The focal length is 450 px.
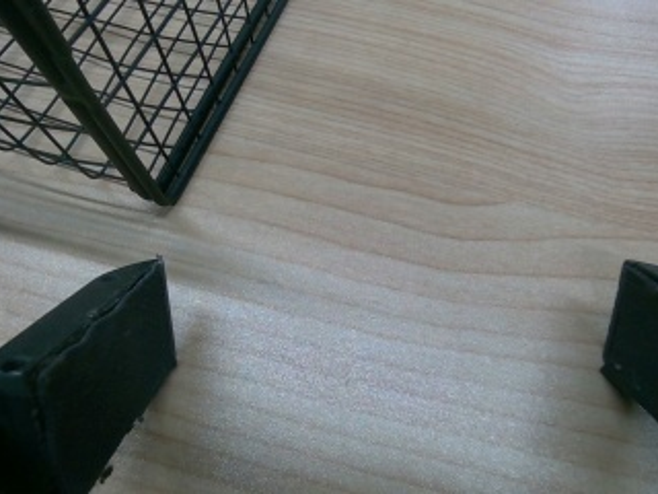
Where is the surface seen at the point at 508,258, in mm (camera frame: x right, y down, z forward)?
(43, 3, 104)

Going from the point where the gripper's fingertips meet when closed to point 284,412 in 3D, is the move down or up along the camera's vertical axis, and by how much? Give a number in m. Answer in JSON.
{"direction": "down", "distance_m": 0.027}

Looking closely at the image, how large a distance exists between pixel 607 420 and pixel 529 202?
0.171 ft

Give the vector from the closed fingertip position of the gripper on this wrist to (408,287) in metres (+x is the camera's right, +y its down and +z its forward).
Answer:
(0.004, 0.003, -0.009)

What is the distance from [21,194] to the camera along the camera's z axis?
11.9 cm

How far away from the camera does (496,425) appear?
0.290ft

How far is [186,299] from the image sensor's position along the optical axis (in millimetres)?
104

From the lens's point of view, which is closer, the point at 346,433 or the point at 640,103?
the point at 346,433

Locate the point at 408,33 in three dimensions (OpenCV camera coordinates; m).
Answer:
(0.025, -0.067, 0.140)

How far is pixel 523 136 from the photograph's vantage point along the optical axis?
0.394 feet

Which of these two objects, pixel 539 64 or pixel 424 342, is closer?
pixel 424 342

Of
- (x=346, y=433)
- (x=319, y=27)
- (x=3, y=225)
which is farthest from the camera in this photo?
(x=319, y=27)

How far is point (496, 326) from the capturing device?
0.097 m

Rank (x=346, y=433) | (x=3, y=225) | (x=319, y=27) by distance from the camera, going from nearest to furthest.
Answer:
(x=346, y=433) → (x=3, y=225) → (x=319, y=27)

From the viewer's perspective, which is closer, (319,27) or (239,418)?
(239,418)

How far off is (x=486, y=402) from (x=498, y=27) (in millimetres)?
115

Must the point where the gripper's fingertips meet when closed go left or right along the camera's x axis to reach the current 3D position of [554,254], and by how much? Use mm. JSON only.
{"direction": "right", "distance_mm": 40}

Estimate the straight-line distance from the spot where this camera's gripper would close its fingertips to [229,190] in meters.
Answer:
0.045

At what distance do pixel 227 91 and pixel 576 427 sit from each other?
0.396ft

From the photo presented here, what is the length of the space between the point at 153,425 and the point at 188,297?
28 millimetres

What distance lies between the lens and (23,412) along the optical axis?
54 mm

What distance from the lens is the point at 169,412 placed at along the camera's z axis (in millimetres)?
93

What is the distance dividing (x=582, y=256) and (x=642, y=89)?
0.062 metres

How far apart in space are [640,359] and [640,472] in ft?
0.092

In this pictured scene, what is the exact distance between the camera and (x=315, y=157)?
0.120m

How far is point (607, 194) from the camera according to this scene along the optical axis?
11.1 cm

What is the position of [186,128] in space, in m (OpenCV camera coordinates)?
(-0.038, -0.032, 0.121)
